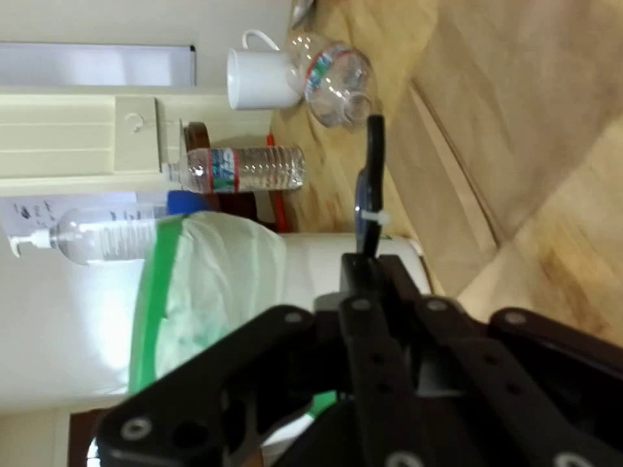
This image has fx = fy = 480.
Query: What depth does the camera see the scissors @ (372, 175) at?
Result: 157 millimeters.
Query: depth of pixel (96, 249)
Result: 707 millimeters.
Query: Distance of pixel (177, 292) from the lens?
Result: 289 millimeters.
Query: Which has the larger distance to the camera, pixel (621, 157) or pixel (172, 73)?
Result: Pixel (172, 73).
